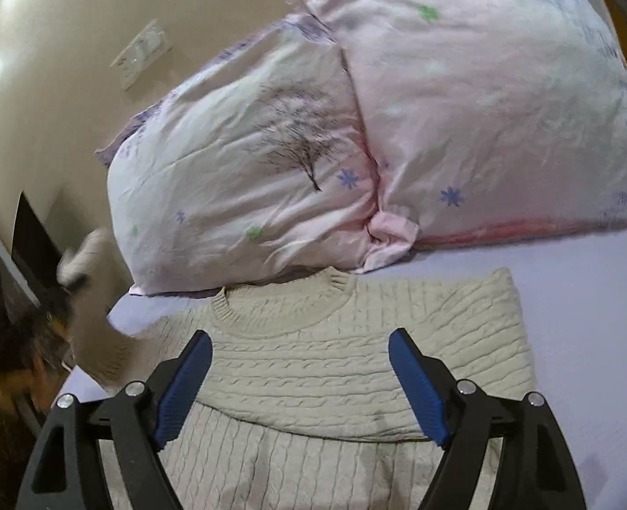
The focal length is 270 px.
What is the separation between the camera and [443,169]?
24.9 centimetres

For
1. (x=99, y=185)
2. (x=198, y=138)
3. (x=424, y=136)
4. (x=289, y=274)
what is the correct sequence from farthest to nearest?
(x=99, y=185) → (x=289, y=274) → (x=198, y=138) → (x=424, y=136)

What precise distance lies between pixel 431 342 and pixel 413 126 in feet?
0.702

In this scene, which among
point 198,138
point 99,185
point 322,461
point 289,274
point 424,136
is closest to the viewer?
point 322,461

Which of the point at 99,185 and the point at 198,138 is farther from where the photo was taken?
the point at 99,185

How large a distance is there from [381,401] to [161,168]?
402 millimetres

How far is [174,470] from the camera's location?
7.60 inches

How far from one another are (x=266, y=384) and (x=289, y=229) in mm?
184

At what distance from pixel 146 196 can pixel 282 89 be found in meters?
0.266

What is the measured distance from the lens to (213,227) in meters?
0.343

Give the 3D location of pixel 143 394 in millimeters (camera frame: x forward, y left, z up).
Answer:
(64, 53, -44)

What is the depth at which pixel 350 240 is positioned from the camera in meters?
0.328

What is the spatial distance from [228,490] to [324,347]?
180 millimetres

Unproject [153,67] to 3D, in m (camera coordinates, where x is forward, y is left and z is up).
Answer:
(0.395, 0.334, 0.412)

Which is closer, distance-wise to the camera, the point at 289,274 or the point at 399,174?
the point at 399,174

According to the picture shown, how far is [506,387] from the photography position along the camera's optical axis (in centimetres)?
15.8

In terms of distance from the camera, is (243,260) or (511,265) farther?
(243,260)

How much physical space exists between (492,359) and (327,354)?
6.39 inches

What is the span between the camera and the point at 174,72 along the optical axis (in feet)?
1.304

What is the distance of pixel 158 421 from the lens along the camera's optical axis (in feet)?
0.193

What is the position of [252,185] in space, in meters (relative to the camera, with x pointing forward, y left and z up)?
(0.315, 0.074, 0.086)

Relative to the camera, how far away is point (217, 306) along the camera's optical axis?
0.389 m

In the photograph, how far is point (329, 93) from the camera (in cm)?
27.5
